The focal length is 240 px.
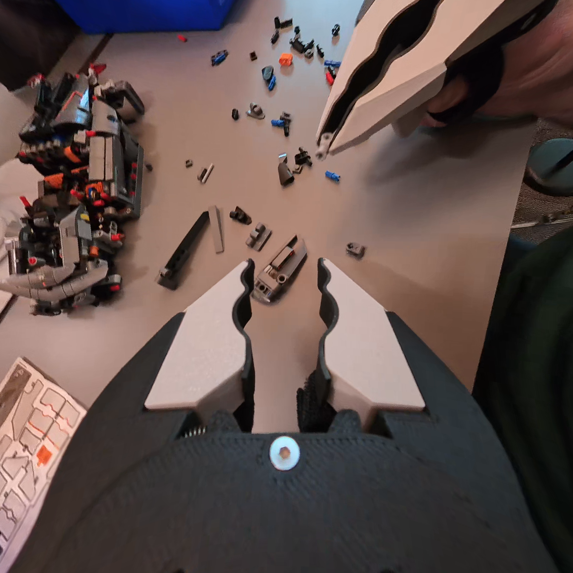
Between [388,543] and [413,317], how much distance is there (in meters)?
0.169

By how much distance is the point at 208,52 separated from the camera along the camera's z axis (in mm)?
325

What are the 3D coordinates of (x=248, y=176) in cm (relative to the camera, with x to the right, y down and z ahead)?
(-4.0, -11.6, 25.5)

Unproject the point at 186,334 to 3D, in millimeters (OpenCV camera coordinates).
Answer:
(-34, 17, 82)

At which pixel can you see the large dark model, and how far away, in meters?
(80, 186), 0.248 meters

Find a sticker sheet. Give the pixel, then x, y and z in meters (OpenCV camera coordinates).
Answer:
(28, 434), at (-0.235, 0.134, 0.219)

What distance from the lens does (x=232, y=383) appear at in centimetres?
6.8

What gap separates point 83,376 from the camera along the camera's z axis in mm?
226

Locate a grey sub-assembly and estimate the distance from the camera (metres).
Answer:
(280,269), 0.213 metres

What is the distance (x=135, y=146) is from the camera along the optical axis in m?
0.283

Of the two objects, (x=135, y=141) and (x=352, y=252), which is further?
(x=135, y=141)

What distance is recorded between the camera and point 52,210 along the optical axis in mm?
233

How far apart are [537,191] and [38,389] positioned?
4.775 feet

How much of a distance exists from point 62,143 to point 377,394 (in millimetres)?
349

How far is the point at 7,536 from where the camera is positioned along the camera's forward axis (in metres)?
0.196

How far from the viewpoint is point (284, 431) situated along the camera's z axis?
18.0cm

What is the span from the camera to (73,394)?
223 mm

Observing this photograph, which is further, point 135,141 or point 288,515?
point 135,141

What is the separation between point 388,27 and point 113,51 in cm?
46.0

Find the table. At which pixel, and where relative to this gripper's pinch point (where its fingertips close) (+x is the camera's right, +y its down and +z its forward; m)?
(403, 217), offset (0.102, -0.045, 0.058)

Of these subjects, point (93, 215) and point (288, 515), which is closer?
point (288, 515)
